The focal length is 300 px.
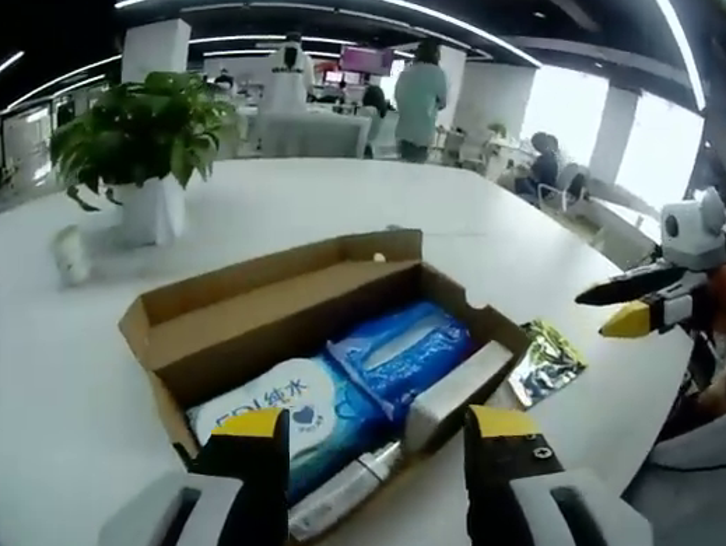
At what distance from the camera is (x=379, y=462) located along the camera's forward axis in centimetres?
19.4

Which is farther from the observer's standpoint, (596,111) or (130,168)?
(596,111)

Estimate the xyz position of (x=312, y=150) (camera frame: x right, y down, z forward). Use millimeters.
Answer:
(-206, -500, 1130)

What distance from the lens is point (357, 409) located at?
0.678 ft

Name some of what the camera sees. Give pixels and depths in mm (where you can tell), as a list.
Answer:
- potted plant (143, 142): 317 mm
- foil pouch (547, 361): 334 mm
- shoe box (274, 321): 225 mm
- small white cup (74, 255)
- white table (35, 364)
- blue soft pack (403, 354): 250 mm

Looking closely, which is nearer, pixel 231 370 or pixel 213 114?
pixel 231 370

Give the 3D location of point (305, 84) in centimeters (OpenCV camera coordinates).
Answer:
(-54.6, -177.7, 236.1)

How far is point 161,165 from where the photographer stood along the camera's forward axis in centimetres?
36.4

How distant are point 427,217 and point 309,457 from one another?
23.75 inches

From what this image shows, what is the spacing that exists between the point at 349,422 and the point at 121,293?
37.9 cm

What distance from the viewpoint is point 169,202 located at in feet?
1.40

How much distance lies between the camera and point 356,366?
0.794 feet

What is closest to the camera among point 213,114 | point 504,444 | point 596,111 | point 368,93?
point 504,444

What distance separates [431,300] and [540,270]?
0.38 meters

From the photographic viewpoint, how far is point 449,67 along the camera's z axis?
506.2 centimetres

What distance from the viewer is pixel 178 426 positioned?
0.15 meters

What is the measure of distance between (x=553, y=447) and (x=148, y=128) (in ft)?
2.17

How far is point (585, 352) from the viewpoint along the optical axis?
1.169ft
